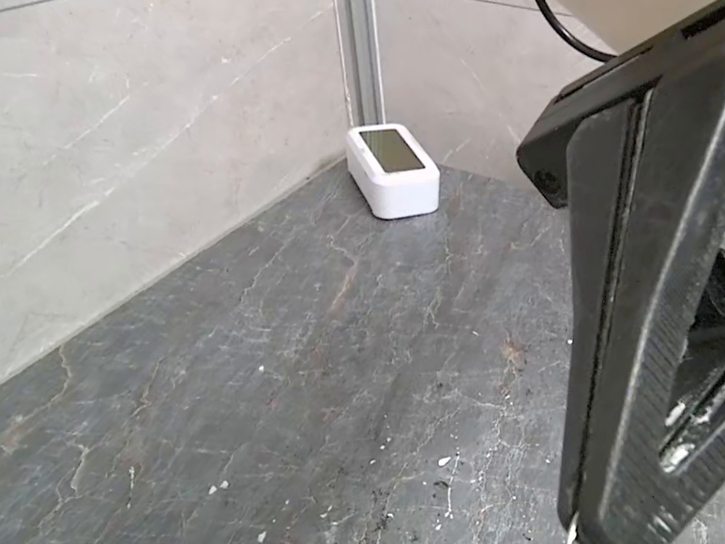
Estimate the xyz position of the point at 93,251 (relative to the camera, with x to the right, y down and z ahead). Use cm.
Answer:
(-21.7, -1.4, 64.4)

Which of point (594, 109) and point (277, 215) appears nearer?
point (594, 109)

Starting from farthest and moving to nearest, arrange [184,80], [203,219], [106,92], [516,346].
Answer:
[203,219] → [184,80] → [106,92] → [516,346]

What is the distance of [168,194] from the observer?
691mm

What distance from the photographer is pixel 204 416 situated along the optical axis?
0.52 meters

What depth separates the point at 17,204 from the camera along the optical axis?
59.0 cm

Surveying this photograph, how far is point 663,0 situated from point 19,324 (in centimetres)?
59.0

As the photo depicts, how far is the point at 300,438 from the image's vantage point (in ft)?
1.61

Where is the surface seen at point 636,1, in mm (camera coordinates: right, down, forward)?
(56, -53, 123)

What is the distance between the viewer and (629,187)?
0.342 ft

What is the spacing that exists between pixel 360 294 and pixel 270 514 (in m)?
0.23

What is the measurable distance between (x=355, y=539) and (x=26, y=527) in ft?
0.66

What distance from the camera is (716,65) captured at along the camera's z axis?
0.312 feet

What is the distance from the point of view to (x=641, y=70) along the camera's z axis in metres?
0.12

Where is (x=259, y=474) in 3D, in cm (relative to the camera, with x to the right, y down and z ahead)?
(-6.4, 13.0, 46.9)

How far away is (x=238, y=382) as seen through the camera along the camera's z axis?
0.55m

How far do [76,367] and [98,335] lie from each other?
3.8cm

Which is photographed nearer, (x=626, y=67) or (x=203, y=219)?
(x=626, y=67)

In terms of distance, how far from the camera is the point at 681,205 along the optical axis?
0.09m

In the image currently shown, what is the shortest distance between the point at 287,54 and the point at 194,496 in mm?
480

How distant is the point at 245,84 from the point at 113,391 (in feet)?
1.08

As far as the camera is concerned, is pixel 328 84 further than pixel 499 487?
Yes

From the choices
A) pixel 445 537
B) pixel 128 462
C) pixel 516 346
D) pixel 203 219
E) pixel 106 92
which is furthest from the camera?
pixel 203 219
